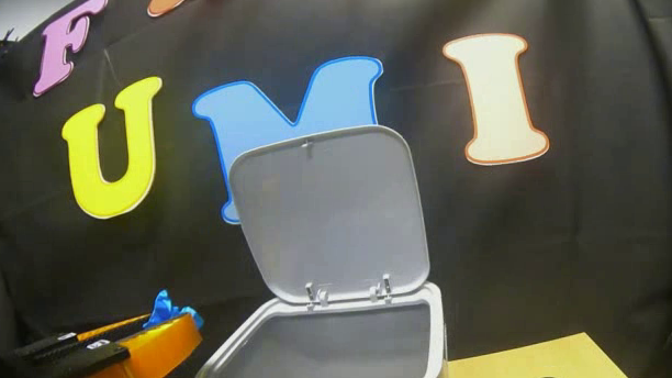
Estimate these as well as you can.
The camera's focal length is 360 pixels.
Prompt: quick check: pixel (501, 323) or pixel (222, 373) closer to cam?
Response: Pixel (222, 373) sits closer.

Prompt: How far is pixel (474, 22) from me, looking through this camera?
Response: Depth: 57.5 cm.

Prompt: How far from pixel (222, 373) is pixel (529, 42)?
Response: The distance is about 74.6 cm.

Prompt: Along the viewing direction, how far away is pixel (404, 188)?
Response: Approximately 33.8 cm.

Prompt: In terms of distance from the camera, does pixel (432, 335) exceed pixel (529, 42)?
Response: No

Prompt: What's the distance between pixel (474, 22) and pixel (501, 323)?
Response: Just about 68.9 cm.

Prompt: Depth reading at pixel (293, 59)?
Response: Around 62.0 cm.

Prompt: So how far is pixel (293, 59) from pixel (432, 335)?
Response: Close to 57.4 cm.

